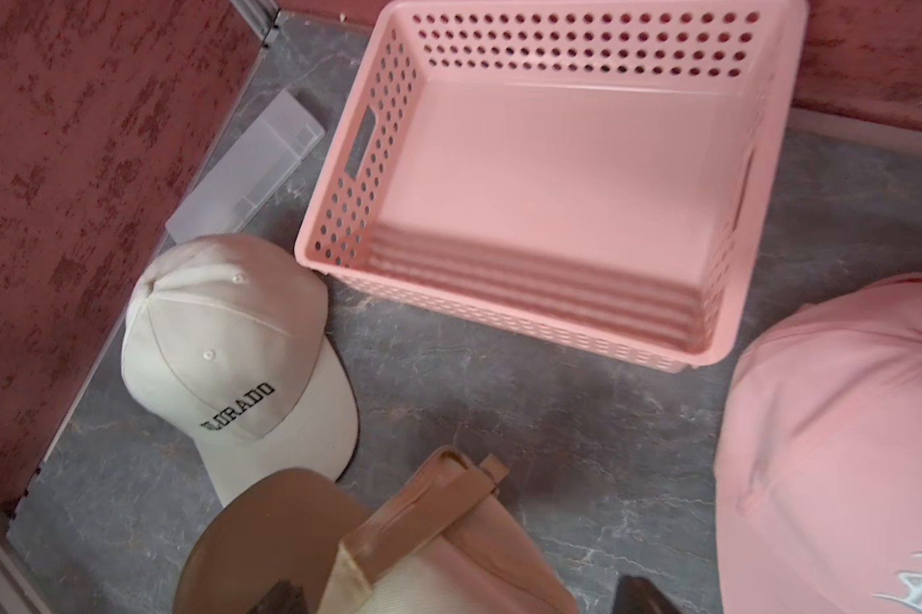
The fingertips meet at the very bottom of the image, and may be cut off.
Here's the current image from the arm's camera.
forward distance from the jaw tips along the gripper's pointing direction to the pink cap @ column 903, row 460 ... 11.1 cm
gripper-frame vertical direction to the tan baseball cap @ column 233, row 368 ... down
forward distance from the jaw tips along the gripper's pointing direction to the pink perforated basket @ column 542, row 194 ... 36.7 cm
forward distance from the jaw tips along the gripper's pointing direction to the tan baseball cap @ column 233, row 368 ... 26.4 cm
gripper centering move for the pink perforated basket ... right 7.9 cm and up 3.1 cm
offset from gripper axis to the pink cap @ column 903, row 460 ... right 22.0 cm and down 5.2 cm
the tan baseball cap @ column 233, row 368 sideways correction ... left 18.9 cm
